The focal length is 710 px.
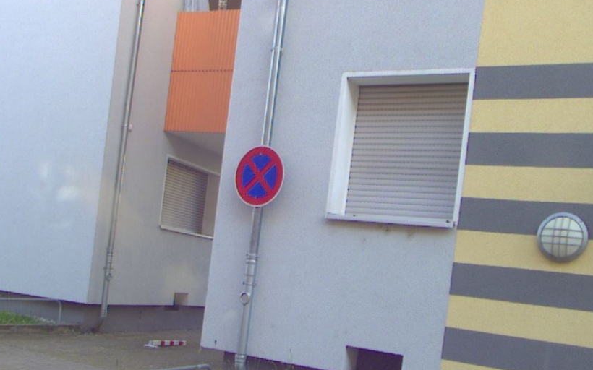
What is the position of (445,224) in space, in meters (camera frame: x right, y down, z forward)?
(1.31, 0.35, 6.39)

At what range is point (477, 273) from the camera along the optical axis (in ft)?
20.4

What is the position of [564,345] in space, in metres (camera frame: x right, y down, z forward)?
(2.19, 1.27, 5.81)

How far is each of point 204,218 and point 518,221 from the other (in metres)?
10.2

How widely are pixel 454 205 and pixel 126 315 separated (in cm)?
796

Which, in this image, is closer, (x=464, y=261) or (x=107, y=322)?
(x=464, y=261)

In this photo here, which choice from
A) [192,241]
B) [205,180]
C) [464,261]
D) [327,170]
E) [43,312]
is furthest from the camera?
[205,180]

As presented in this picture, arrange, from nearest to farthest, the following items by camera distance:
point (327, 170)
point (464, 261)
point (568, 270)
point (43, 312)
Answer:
point (568, 270) → point (464, 261) → point (327, 170) → point (43, 312)

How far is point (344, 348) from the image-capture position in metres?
6.66

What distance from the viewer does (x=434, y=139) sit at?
22.7 ft

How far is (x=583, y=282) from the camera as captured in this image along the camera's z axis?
5815mm

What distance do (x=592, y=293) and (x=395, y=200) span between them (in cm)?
201

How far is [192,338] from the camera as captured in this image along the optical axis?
43.7 feet

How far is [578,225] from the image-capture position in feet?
19.3

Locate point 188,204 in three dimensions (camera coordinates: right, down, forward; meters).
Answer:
(-2.27, 0.41, 14.93)

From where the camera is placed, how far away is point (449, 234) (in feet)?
21.0

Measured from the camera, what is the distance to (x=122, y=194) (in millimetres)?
12345

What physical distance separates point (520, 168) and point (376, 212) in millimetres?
1453

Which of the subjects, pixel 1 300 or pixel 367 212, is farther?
pixel 1 300

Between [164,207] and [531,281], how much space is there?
9282mm

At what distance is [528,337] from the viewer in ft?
19.6

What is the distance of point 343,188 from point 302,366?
174 cm

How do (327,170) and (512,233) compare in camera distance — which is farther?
(327,170)
